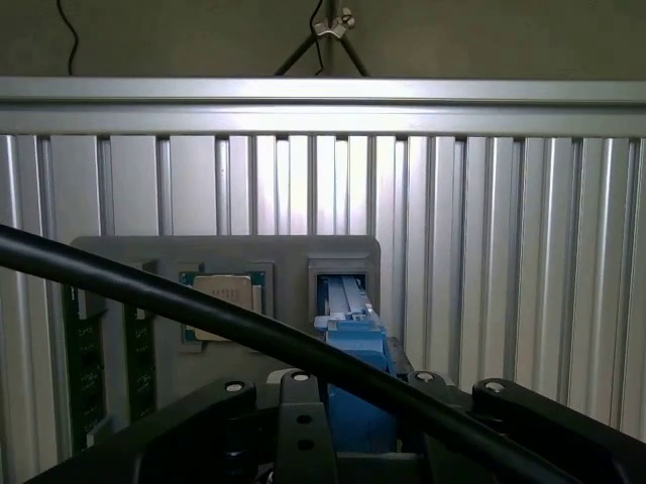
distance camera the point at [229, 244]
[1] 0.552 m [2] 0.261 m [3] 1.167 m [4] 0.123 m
[2]
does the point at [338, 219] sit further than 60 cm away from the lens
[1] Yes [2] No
[2]
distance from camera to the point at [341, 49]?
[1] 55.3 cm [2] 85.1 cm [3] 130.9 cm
[2]
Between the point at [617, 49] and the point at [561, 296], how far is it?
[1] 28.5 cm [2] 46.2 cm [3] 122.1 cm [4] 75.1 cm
[3]
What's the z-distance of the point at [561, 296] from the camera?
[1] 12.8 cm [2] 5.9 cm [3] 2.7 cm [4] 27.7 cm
[4]
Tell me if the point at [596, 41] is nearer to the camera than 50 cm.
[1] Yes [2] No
[2]
